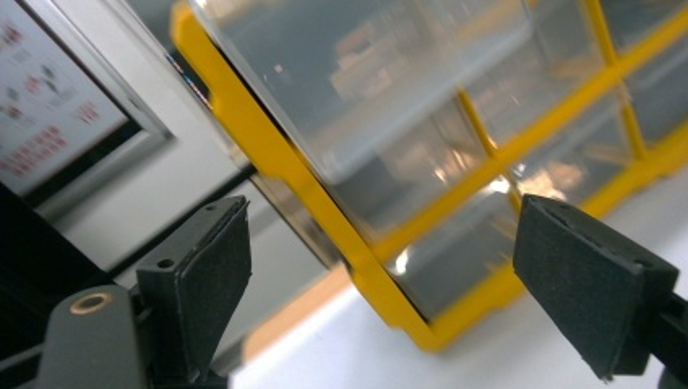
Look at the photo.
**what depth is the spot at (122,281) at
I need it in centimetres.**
Somewhere near 110.7 cm.

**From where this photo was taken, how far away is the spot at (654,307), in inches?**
I'd say 2.4 in.

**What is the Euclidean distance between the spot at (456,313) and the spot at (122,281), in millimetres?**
Approximately 1150 mm.

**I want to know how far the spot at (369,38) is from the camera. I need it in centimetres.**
22.9 cm from the camera.

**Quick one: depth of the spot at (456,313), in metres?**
Approximately 0.295 m.

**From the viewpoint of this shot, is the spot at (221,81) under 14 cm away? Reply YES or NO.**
NO.

